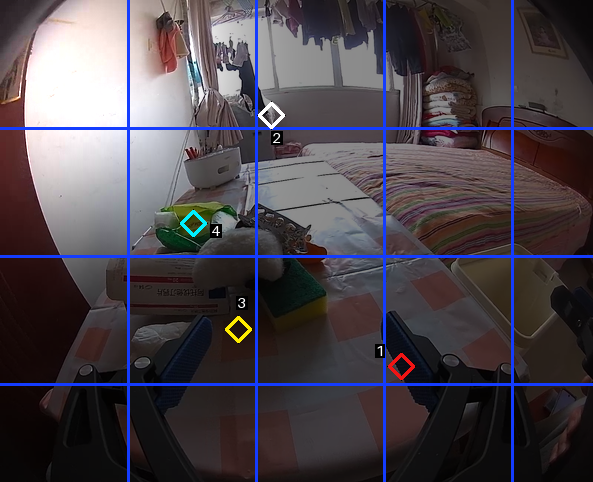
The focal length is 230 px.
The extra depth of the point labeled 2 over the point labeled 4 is 156.7 centimetres.
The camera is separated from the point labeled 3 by 22.3 centimetres.
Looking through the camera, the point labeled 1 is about 8.4 centimetres away.
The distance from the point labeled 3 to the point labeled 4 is 17.6 centimetres.
